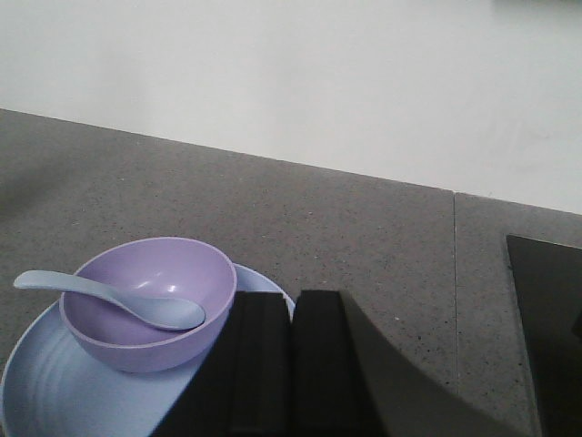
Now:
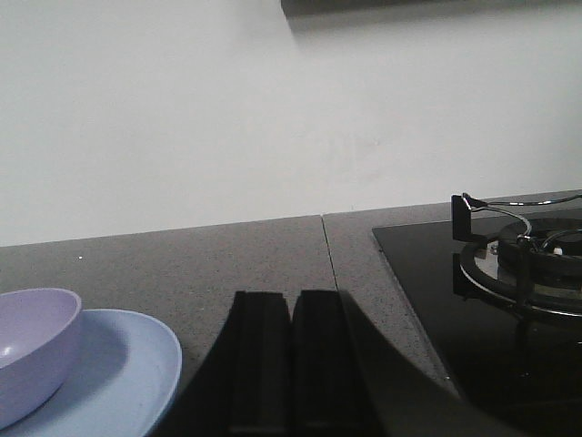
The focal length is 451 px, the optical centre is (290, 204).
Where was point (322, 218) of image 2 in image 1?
[454, 197]
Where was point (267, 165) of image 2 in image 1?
[415, 129]
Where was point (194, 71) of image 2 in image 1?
[368, 14]
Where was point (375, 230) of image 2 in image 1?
[509, 239]
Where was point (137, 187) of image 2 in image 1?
[282, 117]
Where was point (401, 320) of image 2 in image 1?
[513, 369]
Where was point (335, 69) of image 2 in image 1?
[527, 45]
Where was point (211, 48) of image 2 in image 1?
out of view
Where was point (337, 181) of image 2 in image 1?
[484, 164]
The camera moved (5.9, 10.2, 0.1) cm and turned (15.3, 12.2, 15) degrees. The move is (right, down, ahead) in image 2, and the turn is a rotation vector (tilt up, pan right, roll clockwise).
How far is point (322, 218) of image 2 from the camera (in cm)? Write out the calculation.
In image 1: (454, 197)
Lens distortion: small
Corrected for the turn = (454, 197) rotated by (-15.3, -12.2, -15) degrees = (363, 287)
Parallax in y = 287 - 218 = 69 px
Pixels from centre = 287 - 204 = 83 px
Depth = (focal length × move down - pixels from centre × move ahead) / parallax = (451 × 10.2 - 83 × 0.1) / 69 = (4600.2 - 8.3) / 69 = 4591.9 / 69 = 66.5 cm
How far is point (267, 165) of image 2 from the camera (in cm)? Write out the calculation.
In image 1: (415, 129)
Lens distortion: small
Corrected for the turn = (415, 129) rotated by (-15.3, -12.2, -15) degrees = (308, 234)
Parallax in y = 234 - 165 = 69 px
Pixels from centre = 234 - 204 = 30 px
Depth = (focal length × move down - pixels from centre × move ahead) / parallax = (451 × 10.2 - 30 × 0.1) / 69 = (4600.2 - 3) / 69 = 4597.2 / 69 = 66.6 cm
